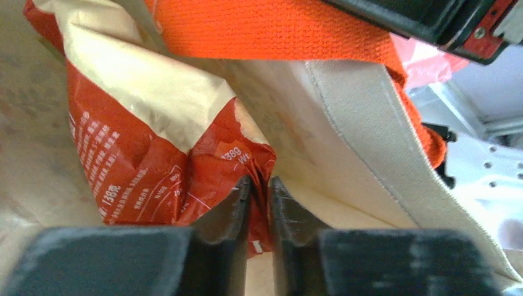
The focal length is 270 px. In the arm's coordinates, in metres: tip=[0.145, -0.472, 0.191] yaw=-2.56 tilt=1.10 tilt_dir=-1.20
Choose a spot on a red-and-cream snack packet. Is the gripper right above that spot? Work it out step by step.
Red-and-cream snack packet: at (171, 142)
Going straight down, the gripper lands at: (260, 182)
Error right in the picture ~ -0.048 m
Error up in the picture ~ 0.021 m
Picture right, in the arm's axes = (cos(yaw), sin(yaw)) = (cos(-2.56), sin(-2.56)) = (-0.836, -0.549)
Picture up, in the arm's axes = (-sin(yaw), cos(yaw)) = (0.549, -0.836)
Move = error right * picture right + error up * picture up = -0.048 * (-0.836, -0.549) + 0.021 * (0.549, -0.836) = (0.052, 0.009) m
Target = tip + move = (0.145, -0.472) + (0.052, 0.009) = (0.197, -0.463) m
Length of the move = sqrt(0.052**2 + 0.009**2) = 0.053 m
Lined up (within 0.02 m)? 0.053 >= 0.02, so no
